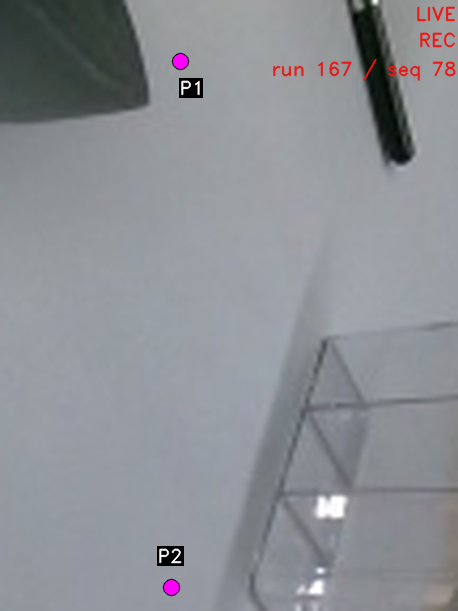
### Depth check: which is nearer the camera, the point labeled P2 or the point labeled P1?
It's the point labeled P2.

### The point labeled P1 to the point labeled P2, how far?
The distance is about 0.171m.

